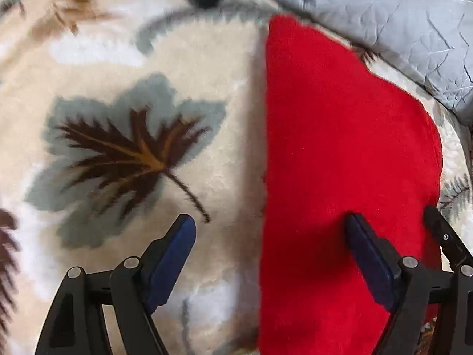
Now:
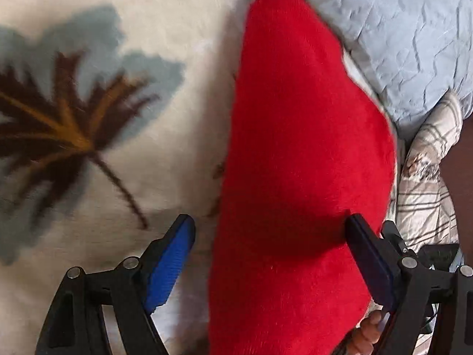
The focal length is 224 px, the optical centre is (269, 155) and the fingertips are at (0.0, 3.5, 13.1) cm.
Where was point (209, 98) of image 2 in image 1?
[250, 122]
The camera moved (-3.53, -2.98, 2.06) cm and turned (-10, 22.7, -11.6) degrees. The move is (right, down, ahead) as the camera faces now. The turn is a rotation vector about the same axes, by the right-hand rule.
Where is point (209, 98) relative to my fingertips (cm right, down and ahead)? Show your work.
In image 1: (250, 122)
Lens distortion: small
With the camera's turn undone = (250, 122) rotated by (10, -22.7, 11.6) degrees = (162, 60)
Disparity in x = 162 - 209 = -47 px
Pixels from centre = 162 - 269 = -107 px
Depth = (focal length * move right - pixels from centre * move ahead) / disparity = (224 * (-3.53) - (-107) * 2.06) / (-47) = (-790.72 - (-220.42)) / (-47) = -570.3 / (-47) = 12.1 cm
Right of the camera ≈ -3.4 cm
Down from the camera ≈ -3.3 cm
Offset = (right, down, depth) - fingertips = (-3.4, -3.3, 12.1) - (0.0, 3.5, 13.1) = (-3.4, -6.8, -1.0) cm
Between the fingers? no
